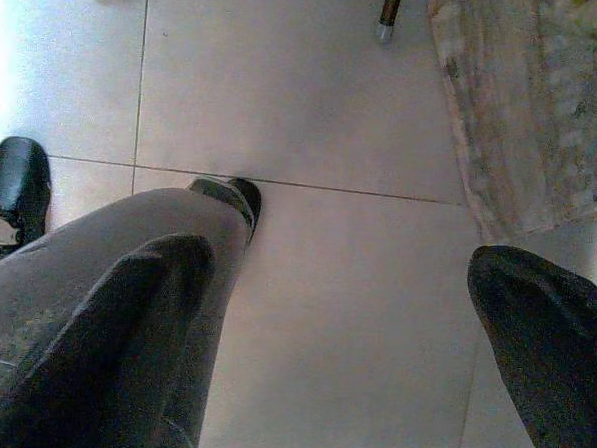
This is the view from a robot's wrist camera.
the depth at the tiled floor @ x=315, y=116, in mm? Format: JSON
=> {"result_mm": 595}
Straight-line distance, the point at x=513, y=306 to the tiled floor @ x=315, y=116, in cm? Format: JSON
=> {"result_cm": 54.3}
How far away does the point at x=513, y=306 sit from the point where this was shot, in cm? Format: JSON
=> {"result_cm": 8.1}
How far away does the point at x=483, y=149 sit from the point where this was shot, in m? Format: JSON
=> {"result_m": 0.628}
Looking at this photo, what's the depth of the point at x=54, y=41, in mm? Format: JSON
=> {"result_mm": 564}
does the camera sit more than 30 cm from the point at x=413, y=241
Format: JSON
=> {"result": true}
